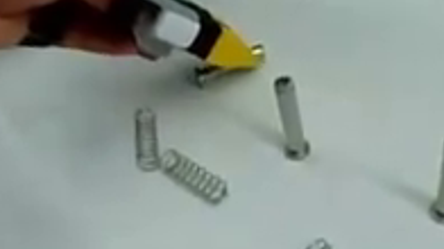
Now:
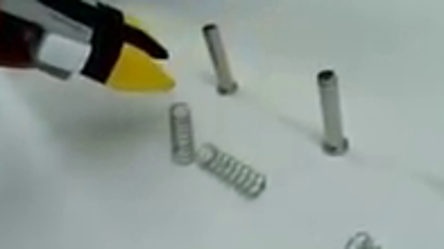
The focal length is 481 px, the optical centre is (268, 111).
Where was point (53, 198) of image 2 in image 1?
[25, 205]
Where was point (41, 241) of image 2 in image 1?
[15, 248]
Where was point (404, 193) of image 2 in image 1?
[366, 198]
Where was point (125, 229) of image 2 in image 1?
[94, 236]
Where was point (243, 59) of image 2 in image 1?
hidden
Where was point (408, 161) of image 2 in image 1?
[371, 165]
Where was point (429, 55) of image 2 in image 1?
[396, 54]
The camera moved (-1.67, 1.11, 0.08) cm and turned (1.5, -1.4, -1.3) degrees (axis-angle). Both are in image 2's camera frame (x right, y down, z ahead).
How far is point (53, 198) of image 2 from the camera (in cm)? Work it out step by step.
In image 1: (25, 205)
Lens distortion: too large to triangulate
Depth ~ 32.2 cm
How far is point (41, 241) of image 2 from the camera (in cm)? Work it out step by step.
In image 1: (15, 248)
Lens distortion: too large to triangulate
Depth ~ 29.2 cm
